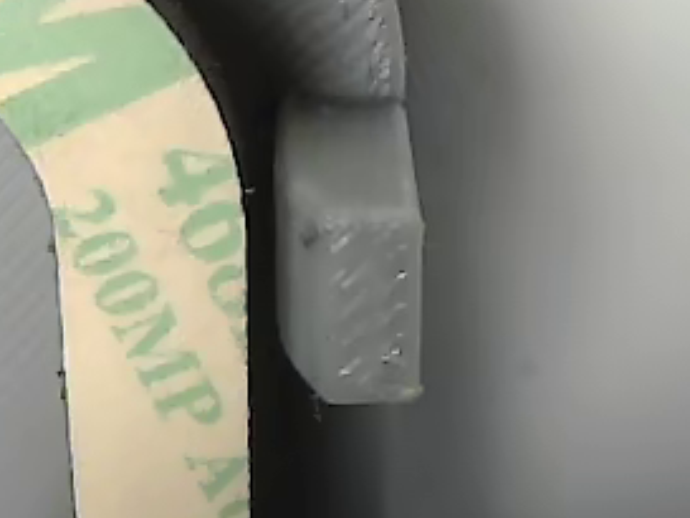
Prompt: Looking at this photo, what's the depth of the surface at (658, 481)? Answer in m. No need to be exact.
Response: 0.19 meters

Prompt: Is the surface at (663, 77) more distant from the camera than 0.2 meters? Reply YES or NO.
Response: NO

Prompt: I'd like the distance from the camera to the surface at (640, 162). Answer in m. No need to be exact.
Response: 0.17 meters

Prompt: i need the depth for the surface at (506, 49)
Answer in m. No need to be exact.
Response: 0.17 meters

